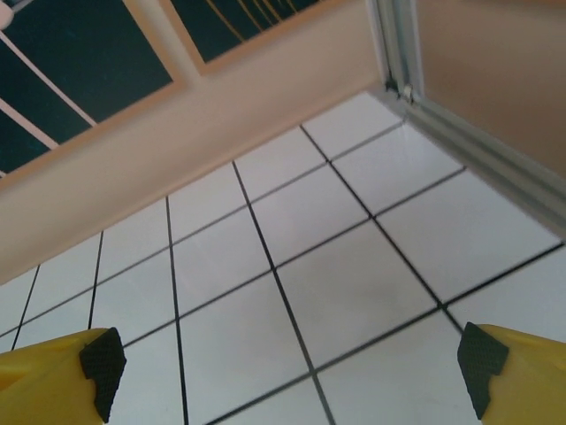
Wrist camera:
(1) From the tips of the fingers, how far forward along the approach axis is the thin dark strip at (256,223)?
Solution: ~255 millimetres
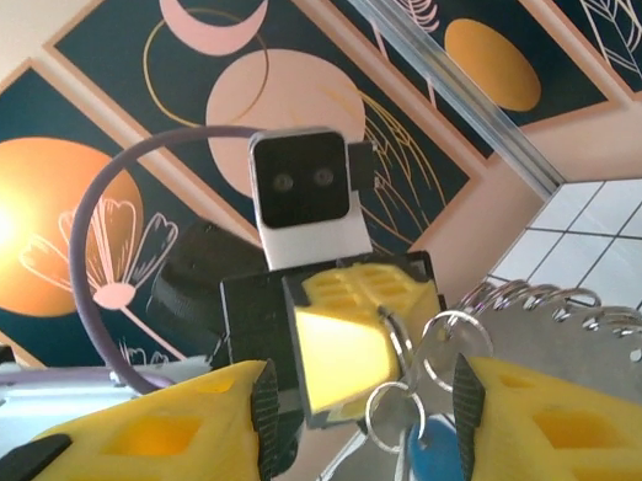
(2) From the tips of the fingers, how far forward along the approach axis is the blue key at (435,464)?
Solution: ~18 millimetres
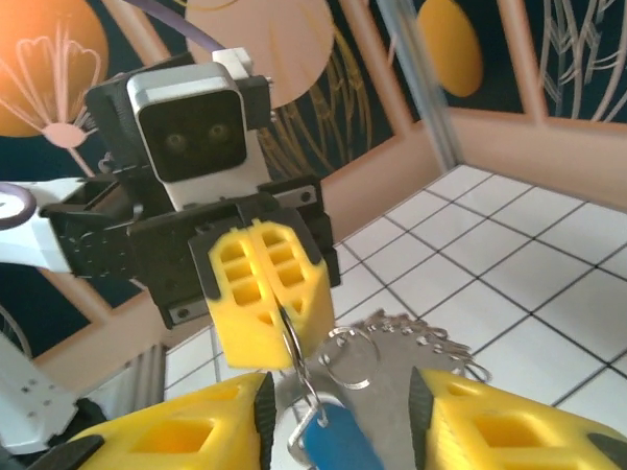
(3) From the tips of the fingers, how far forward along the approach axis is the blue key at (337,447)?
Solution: ~27 millimetres
